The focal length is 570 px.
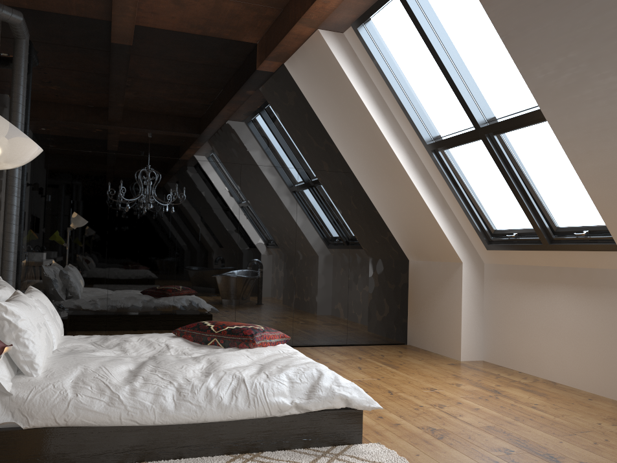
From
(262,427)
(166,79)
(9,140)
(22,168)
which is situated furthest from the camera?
(166,79)

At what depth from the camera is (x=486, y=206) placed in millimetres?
5512

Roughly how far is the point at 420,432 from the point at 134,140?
409 centimetres

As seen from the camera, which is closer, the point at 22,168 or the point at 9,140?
the point at 9,140

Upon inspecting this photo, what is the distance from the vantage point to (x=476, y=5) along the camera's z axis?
4087 mm

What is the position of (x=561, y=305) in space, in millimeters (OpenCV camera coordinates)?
(2180, 635, 4987)

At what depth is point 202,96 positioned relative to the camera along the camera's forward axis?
615cm

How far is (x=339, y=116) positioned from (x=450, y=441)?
378 centimetres

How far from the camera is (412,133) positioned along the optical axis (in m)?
5.62

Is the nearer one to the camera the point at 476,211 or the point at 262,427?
the point at 262,427

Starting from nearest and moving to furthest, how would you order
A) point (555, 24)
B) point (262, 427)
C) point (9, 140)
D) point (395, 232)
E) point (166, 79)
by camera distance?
1. point (9, 140)
2. point (262, 427)
3. point (555, 24)
4. point (166, 79)
5. point (395, 232)

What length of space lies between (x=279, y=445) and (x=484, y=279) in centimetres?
362

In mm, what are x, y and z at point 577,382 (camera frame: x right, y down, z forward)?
(2221, 1247, 4796)

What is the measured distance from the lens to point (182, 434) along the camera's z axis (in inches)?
112

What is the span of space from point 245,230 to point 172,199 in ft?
2.79

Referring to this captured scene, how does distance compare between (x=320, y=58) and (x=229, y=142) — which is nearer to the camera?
(x=320, y=58)

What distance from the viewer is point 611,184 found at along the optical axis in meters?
3.72

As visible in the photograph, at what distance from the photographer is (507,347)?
221 inches

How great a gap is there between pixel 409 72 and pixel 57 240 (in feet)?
12.3

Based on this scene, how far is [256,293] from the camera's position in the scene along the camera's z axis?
20.7 ft

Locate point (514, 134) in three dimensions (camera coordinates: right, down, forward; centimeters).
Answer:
(163, -77, 458)

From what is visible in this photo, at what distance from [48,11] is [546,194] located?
4996mm

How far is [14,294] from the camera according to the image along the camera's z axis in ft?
10.9
